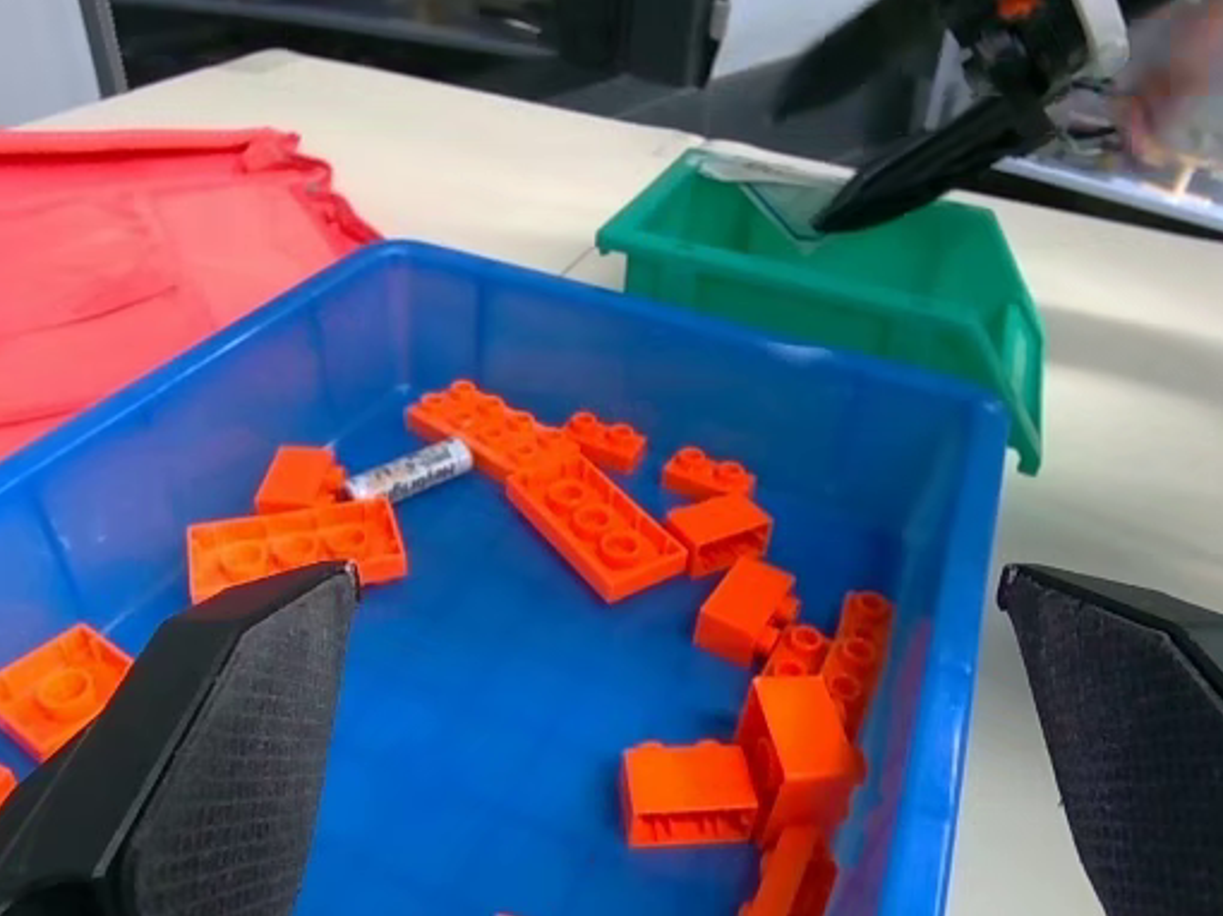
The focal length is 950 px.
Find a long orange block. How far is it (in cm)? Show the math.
Pixel: (687, 794)
Edge pixels: (621, 796), (753, 791)
Span in the image = √((753 - 621)² + (796 - 791)²) = 132 px
True span ≈ 3.2 cm
Depth = focal length × true span / span in the image = 950 × 3.2 / 132 = 23.0 cm
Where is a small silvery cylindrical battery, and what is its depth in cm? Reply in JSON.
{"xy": [437, 463], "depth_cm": 31.9}
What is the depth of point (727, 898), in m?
0.22
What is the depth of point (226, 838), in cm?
6.8
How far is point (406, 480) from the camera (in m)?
0.31
